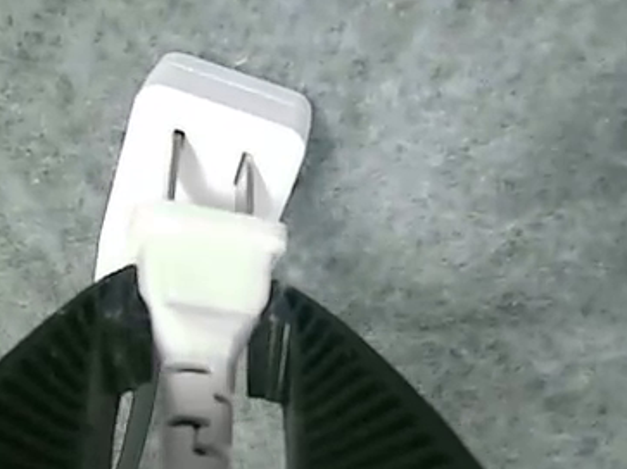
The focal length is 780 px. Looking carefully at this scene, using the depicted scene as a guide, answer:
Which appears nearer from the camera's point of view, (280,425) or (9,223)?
(9,223)

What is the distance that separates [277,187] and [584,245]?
0.183 feet

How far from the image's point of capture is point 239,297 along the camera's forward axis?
0.394 feet

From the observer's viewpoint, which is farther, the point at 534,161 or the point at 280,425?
the point at 280,425

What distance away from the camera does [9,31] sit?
132 millimetres

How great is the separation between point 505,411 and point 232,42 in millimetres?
94

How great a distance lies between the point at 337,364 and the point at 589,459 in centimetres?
8.5

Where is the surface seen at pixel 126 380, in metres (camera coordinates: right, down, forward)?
(-0.027, 0.021, 0.112)

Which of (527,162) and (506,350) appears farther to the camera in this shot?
(506,350)

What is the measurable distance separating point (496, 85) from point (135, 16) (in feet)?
0.20

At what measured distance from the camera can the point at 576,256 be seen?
143mm

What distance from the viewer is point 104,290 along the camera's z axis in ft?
0.39

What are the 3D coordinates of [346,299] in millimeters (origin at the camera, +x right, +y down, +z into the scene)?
(6, 13, 155)

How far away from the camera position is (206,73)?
12.8 cm

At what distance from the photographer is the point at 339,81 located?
13.0cm

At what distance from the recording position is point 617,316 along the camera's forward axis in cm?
14.9

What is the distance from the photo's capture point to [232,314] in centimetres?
12.0

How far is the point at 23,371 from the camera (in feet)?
0.33

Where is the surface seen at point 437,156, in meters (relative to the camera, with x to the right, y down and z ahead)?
(0.021, -0.014, 0.136)

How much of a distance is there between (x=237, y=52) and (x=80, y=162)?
0.04m

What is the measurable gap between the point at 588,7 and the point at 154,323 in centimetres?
8.1

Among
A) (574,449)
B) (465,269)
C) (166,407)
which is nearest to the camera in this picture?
(166,407)

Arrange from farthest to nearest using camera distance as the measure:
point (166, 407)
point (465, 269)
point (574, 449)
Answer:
1. point (574, 449)
2. point (465, 269)
3. point (166, 407)
